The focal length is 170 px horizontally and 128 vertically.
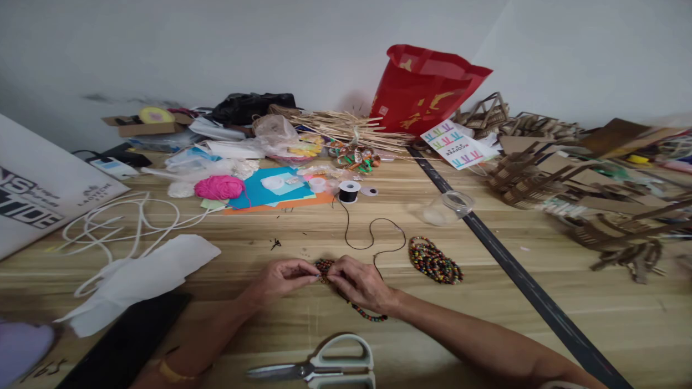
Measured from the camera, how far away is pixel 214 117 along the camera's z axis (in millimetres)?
658

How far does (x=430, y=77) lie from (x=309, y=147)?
0.473m

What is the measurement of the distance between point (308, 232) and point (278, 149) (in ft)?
1.319

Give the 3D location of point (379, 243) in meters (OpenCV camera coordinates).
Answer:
(0.079, 0.153, 0.404)

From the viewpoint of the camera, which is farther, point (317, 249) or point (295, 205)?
point (295, 205)

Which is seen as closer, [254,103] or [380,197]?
[380,197]

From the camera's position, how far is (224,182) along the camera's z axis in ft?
1.475

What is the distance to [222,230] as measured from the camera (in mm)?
391

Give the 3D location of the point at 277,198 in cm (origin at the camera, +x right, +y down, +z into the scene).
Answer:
(-20.0, 1.6, 49.6)

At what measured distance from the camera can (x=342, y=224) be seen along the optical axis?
1.440 ft

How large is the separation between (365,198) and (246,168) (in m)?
0.407

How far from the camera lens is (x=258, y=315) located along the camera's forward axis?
0.268 m

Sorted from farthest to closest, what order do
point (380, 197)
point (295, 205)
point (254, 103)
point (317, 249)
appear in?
point (254, 103) > point (380, 197) > point (295, 205) > point (317, 249)

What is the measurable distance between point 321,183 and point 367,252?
28.5cm

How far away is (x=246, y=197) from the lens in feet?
1.576

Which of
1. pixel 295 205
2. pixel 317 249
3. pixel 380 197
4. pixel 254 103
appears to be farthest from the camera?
pixel 254 103

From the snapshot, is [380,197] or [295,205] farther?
[380,197]

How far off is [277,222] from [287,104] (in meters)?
0.655

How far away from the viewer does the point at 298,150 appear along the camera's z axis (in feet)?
2.092

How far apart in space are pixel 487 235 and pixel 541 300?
17.8 centimetres

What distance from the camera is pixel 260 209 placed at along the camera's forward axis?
455 millimetres

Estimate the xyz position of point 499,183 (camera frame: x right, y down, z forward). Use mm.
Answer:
(544, -52, 626)

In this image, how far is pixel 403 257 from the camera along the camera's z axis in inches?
15.05
